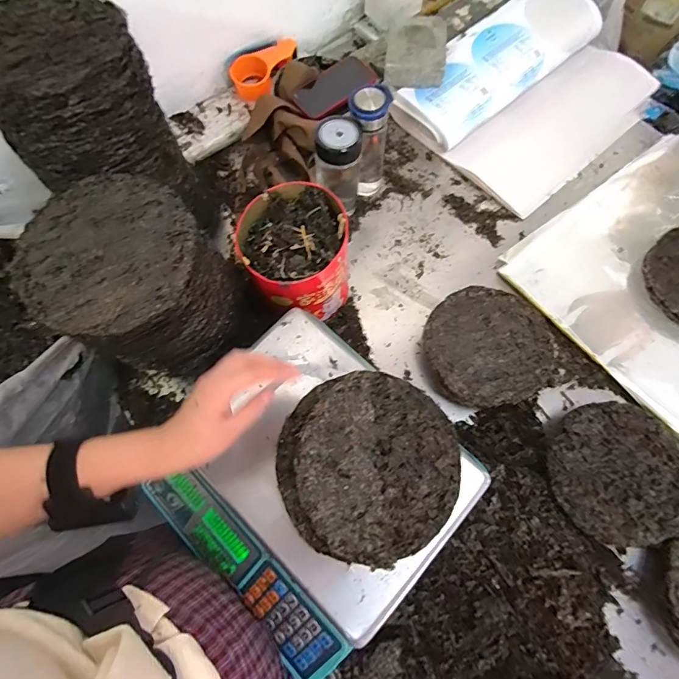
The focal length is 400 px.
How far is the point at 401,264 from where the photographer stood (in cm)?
75.8

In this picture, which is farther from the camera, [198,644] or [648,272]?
[648,272]

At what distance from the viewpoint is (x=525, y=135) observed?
0.86 metres

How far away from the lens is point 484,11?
92.8 cm

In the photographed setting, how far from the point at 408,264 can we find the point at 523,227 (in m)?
0.24

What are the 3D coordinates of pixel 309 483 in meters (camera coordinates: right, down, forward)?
(-0.032, 0.151, 0.425)

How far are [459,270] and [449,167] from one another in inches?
9.72

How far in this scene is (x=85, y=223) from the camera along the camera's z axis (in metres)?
0.48

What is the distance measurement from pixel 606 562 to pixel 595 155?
76.2 cm

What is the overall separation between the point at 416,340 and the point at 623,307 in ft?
1.19

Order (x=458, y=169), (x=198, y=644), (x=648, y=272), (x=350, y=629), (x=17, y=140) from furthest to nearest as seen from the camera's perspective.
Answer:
(x=458, y=169)
(x=648, y=272)
(x=17, y=140)
(x=350, y=629)
(x=198, y=644)

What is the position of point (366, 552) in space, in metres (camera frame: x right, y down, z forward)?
(0.026, 0.209, 0.395)

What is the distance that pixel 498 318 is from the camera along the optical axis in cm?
66.7

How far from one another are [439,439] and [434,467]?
0.102 ft

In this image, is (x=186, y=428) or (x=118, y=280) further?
(x=118, y=280)

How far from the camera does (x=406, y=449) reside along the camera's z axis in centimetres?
44.9

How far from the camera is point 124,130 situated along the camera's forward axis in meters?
0.54

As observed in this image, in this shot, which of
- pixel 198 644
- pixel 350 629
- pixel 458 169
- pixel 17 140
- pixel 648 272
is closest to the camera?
pixel 198 644

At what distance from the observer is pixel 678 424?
63.0 centimetres

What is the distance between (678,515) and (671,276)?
1.260ft

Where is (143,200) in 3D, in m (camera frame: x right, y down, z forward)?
(-0.235, -0.166, 0.484)

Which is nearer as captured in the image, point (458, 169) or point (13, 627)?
point (13, 627)

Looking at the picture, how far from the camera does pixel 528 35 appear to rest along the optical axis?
87.0 cm
